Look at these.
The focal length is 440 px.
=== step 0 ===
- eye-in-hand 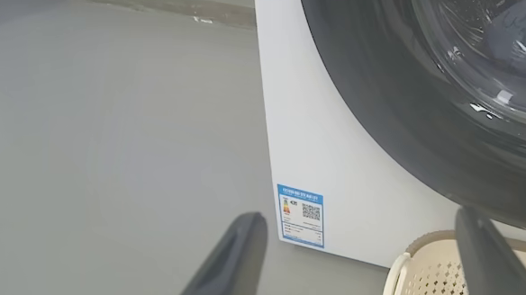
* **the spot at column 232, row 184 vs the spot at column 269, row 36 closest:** spot at column 269, row 36
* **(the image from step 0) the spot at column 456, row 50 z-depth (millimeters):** 427
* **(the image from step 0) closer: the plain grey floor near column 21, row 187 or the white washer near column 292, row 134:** white washer
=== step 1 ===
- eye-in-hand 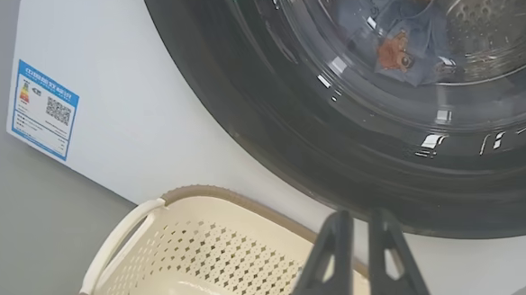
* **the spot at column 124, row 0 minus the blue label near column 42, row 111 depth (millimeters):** -120
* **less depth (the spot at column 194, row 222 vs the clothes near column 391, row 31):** clothes near column 391, row 31
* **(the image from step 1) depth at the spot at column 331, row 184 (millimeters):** 402
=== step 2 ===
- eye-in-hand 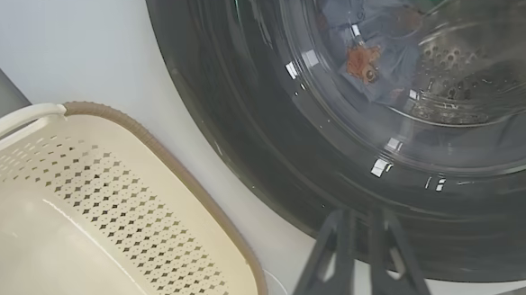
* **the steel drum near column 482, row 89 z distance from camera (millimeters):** 391
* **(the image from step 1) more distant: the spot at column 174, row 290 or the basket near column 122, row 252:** spot at column 174, row 290
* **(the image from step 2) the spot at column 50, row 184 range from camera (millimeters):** 533
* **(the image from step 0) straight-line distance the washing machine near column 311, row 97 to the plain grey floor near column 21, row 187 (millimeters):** 631
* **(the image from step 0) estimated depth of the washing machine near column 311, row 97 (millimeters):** 509
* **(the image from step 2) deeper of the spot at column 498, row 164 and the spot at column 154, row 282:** spot at column 154, row 282
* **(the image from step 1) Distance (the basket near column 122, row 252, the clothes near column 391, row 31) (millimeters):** 332
